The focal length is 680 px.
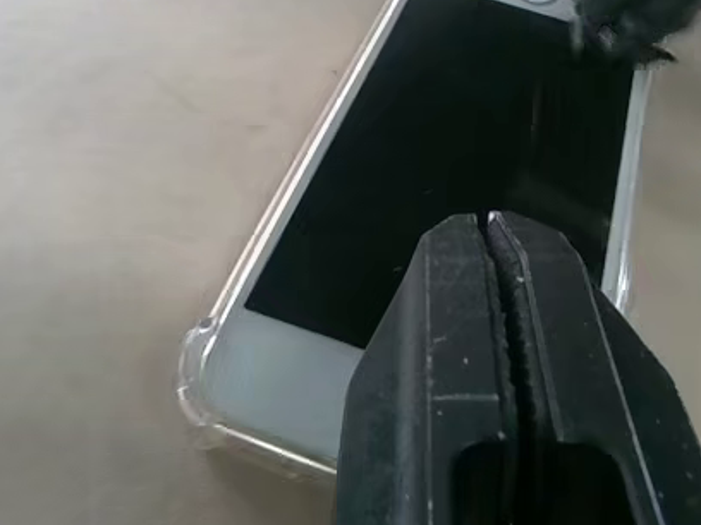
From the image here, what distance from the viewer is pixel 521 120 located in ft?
0.419

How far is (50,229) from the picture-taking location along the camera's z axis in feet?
0.398

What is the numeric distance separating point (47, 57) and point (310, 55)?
5.4 centimetres

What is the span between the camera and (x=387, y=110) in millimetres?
130

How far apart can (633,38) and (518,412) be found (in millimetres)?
104

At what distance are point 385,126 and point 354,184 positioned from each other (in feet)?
0.050

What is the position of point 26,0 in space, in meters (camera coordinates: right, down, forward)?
(-0.071, -0.058, 0.151)

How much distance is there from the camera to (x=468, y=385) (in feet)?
0.198

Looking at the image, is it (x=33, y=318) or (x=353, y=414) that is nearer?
(x=353, y=414)

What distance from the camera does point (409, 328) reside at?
0.067 m

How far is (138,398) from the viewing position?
108mm

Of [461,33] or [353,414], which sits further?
[461,33]

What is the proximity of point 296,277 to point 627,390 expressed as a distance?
6.2 centimetres

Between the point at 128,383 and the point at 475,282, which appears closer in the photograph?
the point at 475,282

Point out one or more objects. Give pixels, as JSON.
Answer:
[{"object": "phone", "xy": [437, 141]}, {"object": "clear case", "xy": [200, 386]}]

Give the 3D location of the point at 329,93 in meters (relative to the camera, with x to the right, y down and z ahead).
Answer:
(-0.004, -0.035, 0.140)

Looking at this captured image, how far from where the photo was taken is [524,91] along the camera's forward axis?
0.131 metres

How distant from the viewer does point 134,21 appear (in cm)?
14.8
